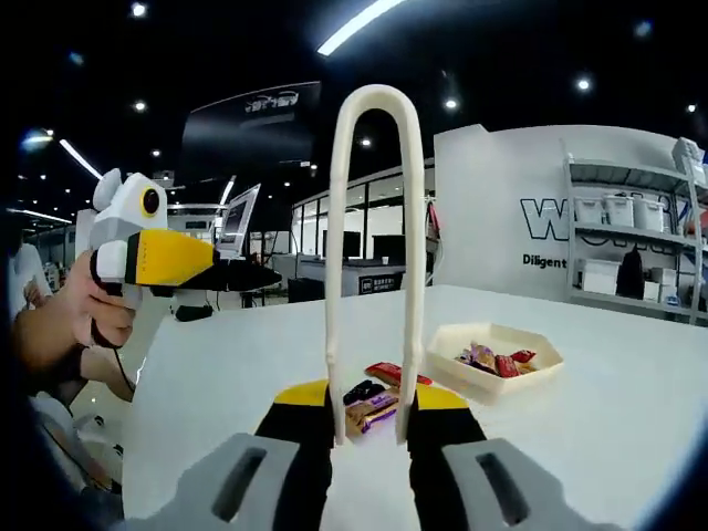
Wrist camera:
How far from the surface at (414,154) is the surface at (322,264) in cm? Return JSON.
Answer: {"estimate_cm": 263.0}
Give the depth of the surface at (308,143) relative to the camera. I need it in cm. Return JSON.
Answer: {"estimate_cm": 61.4}
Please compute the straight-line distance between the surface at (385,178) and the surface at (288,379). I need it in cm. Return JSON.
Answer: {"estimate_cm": 420.7}
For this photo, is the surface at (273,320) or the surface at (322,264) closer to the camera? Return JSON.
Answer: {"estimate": "surface at (273,320)"}
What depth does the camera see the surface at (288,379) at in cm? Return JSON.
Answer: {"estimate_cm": 25.5}
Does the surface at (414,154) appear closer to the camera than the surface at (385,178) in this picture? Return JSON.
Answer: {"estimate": true}
